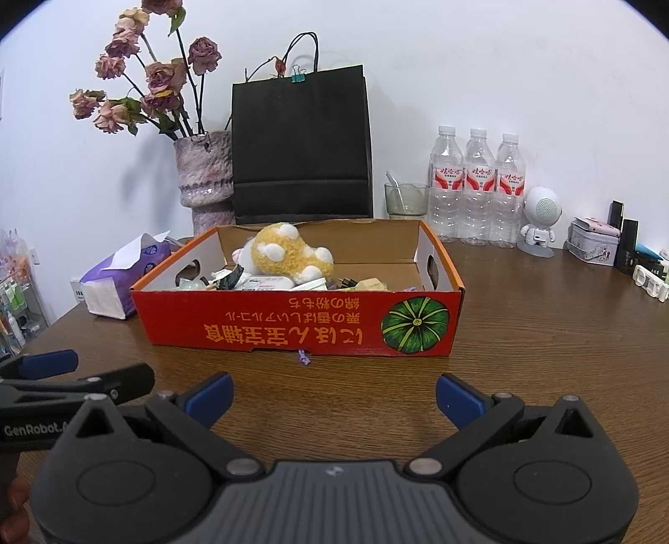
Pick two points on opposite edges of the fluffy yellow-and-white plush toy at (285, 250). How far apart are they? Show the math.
Actual span ≈ 6.0 cm
Endpoints: (280, 275), (291, 224)
Span in the image = √((291 − 280)² + (275 − 224)²) = 52 px
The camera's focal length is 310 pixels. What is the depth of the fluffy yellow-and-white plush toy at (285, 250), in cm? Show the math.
Distance from the camera = focal length × actual span / span in the image = 310 × 6.0 / 52 = 35.8 cm
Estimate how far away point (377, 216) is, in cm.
62.2
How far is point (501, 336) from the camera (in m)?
0.298
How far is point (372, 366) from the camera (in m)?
0.275
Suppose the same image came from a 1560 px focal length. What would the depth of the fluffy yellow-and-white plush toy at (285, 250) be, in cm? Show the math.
Distance from the camera = focal length × actual span / span in the image = 1560 × 6.0 / 52 = 180.0 cm
